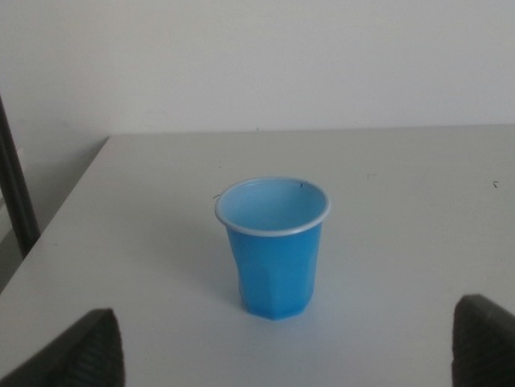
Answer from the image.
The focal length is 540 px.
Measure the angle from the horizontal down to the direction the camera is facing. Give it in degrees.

28

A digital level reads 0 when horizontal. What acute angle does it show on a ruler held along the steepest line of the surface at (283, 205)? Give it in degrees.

83

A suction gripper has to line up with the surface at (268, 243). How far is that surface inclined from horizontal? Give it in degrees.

80

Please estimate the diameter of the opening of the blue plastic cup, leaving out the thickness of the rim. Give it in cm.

6.3

